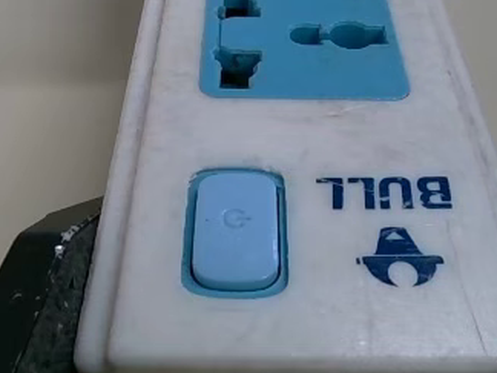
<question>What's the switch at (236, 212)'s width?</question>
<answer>0.4 inches</answer>
